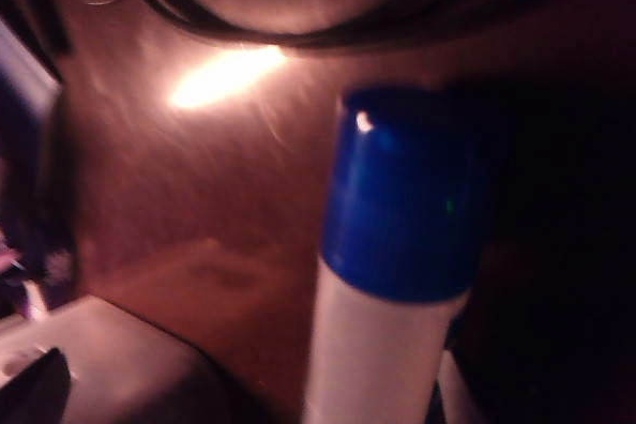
**Question:** remaining fingertip advance to the blue cap @ column 406, row 226?
**Answer:** 1.6 centimetres.

**Question:** I'm aiming for the blue cap @ column 406, row 226: left or right from here?
**Answer:** Right.

